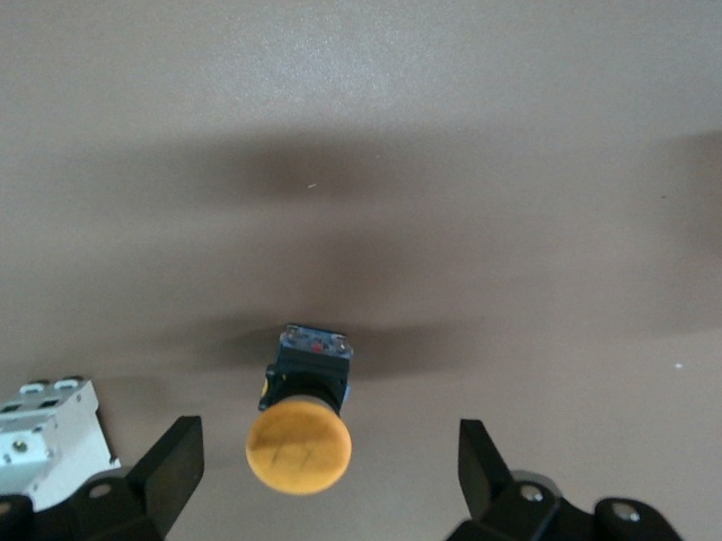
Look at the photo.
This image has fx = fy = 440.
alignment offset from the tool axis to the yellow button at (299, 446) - left 1.2 cm, down 0.2 cm
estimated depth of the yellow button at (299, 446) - 15.6 cm
